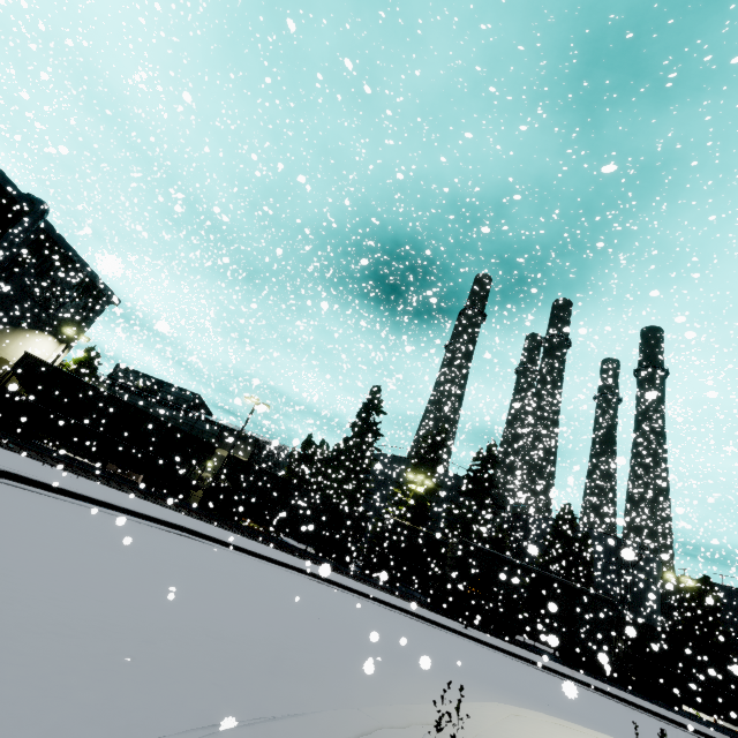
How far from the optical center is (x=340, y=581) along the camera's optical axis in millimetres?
17203

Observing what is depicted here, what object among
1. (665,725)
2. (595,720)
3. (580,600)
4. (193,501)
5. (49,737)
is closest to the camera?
(49,737)

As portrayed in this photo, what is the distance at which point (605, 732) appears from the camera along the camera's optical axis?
957 cm

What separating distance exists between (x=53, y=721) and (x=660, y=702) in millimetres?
37465

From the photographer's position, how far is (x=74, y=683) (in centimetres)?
279

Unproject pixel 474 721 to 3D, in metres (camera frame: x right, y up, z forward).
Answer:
(1.37, -4.58, 4.79)

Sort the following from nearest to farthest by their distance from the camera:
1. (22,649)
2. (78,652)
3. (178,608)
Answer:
1. (22,649)
2. (78,652)
3. (178,608)

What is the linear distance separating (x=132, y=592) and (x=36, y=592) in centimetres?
146

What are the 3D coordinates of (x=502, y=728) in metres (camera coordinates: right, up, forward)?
(1.85, -4.99, 5.12)

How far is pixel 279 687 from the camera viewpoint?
13.6ft

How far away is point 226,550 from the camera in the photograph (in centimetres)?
1402

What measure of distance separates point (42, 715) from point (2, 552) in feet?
11.6

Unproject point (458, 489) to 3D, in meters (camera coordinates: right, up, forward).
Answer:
(10.33, -13.93, 42.66)

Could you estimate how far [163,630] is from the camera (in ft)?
14.5

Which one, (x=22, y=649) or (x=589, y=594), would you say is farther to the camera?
(x=589, y=594)

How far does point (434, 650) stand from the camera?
11133 mm

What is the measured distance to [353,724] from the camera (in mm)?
3225

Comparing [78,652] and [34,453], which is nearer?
[78,652]

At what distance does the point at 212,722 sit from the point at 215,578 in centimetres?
616

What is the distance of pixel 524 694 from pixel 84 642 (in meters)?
11.6

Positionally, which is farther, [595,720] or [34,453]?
[34,453]

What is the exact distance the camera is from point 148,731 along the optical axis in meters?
2.60

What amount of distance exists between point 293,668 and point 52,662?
3.06 metres
